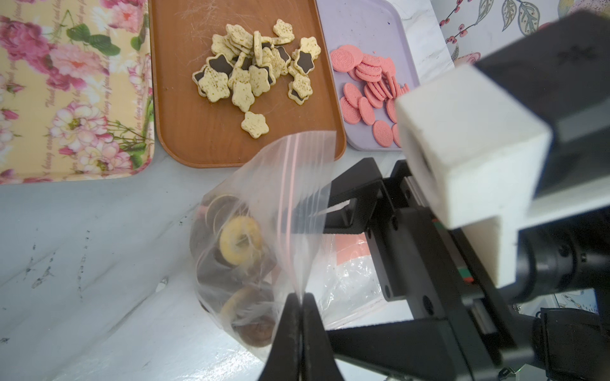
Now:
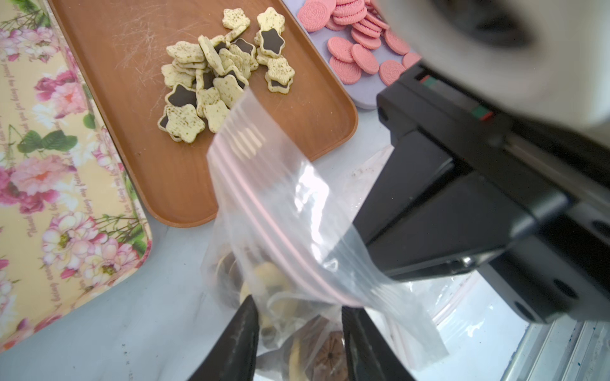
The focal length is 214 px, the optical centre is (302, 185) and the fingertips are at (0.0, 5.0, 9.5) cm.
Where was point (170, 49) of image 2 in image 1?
[229, 27]
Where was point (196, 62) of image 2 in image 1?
[244, 46]
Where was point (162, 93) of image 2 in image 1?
[204, 53]
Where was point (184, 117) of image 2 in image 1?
[216, 81]
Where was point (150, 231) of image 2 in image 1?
[153, 151]
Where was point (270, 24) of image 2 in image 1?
[309, 49]
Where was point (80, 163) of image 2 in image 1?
[114, 71]
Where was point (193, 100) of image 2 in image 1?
[228, 72]
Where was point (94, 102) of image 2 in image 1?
[149, 31]
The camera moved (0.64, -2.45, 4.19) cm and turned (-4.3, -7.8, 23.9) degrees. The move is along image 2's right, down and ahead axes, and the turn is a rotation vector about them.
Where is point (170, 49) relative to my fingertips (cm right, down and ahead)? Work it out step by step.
In image 1: (229, 27)
Lens distortion: small, but non-square pixels can throw off triangulation
Estimated depth ≈ 18.1 cm
Right of the camera ≈ -11.1 cm
Down from the camera ≈ -10.8 cm
From the fingertips = (right, down, depth) - fingertips = (-11.1, -10.8, 18.1) - (0.0, 5.0, 9.5) = (-11.1, -15.8, 8.6) cm
Is that point where the fingertips would close? no
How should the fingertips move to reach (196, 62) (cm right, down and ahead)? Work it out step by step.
In image 1: (244, 46)
Lens distortion: small, but non-square pixels can throw off triangulation
Estimated depth ≈ 18.5 cm
Right of the camera ≈ -9.1 cm
Down from the camera ≈ -10.0 cm
From the fingertips = (right, down, depth) - fingertips = (-9.1, -10.0, 18.5) - (0.0, 5.0, 9.5) = (-9.1, -15.0, 9.0) cm
Is that point where the fingertips would close? no
